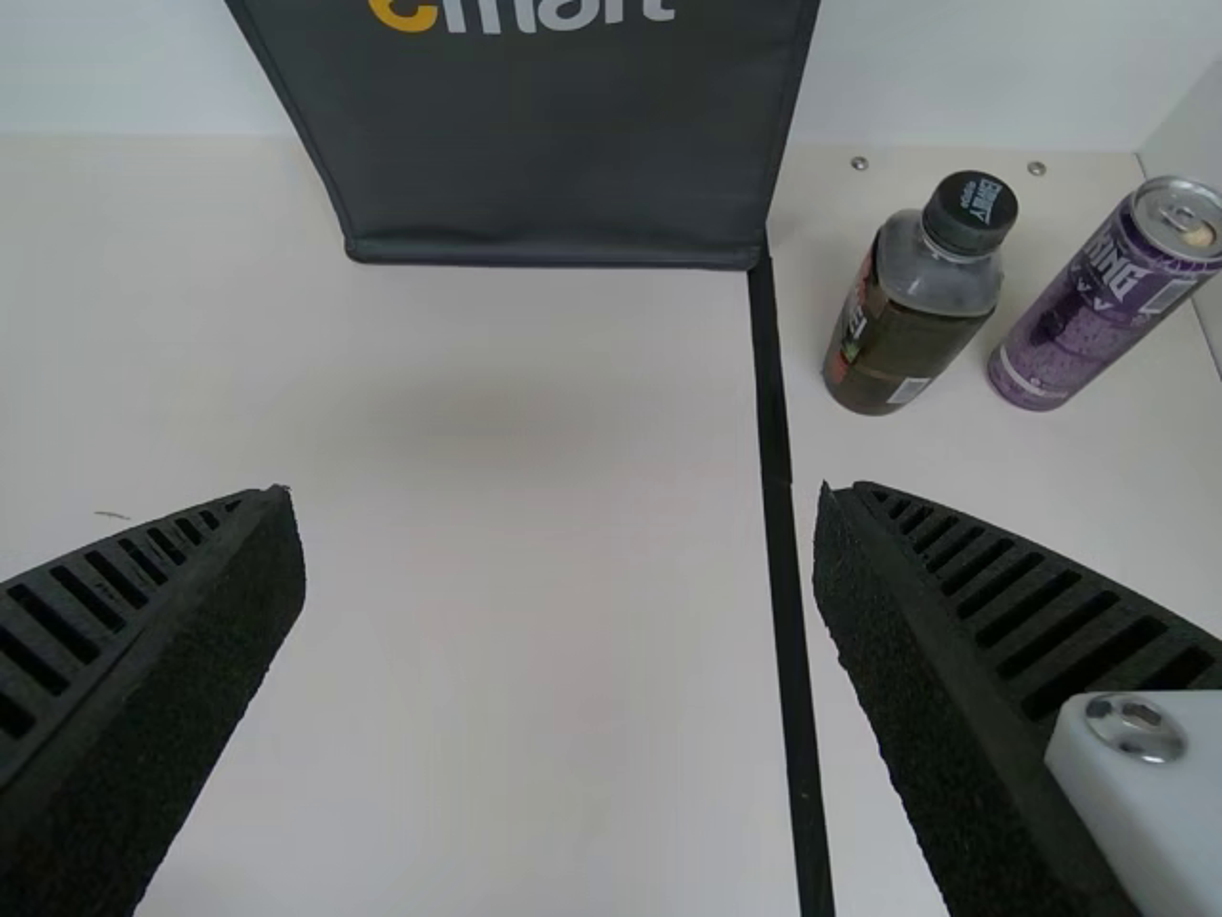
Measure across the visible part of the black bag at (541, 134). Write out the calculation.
True span ~ 29.3 cm
Edges: (300, 134), (785, 134)
Span in pixels = 785 - 300 = 485 px
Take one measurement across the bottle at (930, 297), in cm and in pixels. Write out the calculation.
True span ~ 6.9 cm
Edges: (861, 265), (983, 321)
Span in pixels = sqrt((983 - 861)**2 + (321 - 265)**2) = 134 px
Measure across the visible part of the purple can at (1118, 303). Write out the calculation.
True span ~ 5.8 cm
Edges: (1075, 254), (1145, 335)
Span in pixels = sqrt((1145 - 1075)**2 + (335 - 254)**2) = 107 px
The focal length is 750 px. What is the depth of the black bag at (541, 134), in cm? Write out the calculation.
Depth = focal length * true span / span in pixels = 750 * 29.3 / 485 = 45.3 cm
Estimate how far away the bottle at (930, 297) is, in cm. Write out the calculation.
Depth = focal length * true span / span in pixels = 750 * 6.9 / 134 = 38.6 cm
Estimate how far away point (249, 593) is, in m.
0.095
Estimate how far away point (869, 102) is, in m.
0.576
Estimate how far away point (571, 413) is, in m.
0.493
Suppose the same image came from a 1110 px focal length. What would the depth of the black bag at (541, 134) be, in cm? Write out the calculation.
Depth = focal length * true span / span in pixels = 1110 * 29.3 / 485 = 67.1 cm
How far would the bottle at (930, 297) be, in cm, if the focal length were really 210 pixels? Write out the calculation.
Depth = focal length * true span / span in pixels = 210 * 6.9 / 134 = 10.8 cm
